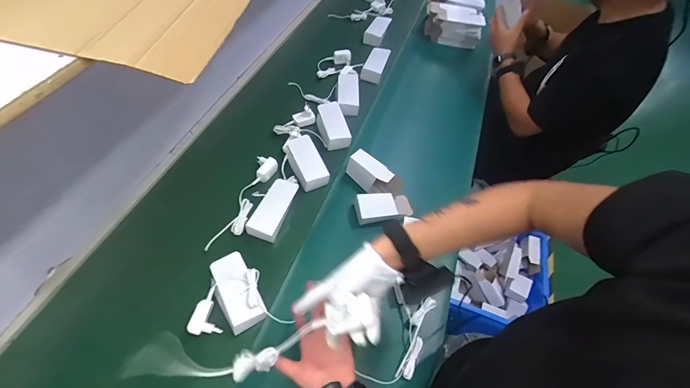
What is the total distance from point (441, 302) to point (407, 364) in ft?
0.46

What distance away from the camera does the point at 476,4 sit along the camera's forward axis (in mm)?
1235

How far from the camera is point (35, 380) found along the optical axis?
535 millimetres

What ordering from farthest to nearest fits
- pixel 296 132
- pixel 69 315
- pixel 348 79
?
pixel 348 79 → pixel 296 132 → pixel 69 315

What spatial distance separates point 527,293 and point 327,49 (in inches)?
44.83

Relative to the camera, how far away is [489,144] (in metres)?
1.12

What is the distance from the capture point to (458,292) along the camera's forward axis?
3.944 feet

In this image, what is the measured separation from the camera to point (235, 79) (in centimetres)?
104.5

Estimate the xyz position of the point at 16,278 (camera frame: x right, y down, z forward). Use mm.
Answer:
(-600, 155, 586)

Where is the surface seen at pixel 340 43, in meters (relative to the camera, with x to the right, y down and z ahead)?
(-0.016, -0.555, 1.180)

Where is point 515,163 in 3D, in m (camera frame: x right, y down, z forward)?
(0.615, -0.109, 1.157)

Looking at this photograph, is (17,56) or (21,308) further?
(21,308)

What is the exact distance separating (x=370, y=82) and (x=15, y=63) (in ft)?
2.98

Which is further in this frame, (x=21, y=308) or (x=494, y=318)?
(x=494, y=318)

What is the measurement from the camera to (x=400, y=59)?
1294mm

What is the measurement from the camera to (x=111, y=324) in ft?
2.08

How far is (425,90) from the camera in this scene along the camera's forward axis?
1.33 metres

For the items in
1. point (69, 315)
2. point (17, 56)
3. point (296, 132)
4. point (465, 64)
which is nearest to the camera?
point (17, 56)

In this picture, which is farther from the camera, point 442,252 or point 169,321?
point 169,321

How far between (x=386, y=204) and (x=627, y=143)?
929 mm

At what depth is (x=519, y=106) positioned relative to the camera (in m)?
0.96

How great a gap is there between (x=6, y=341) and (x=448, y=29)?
1.48 meters

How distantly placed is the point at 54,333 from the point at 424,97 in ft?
4.35
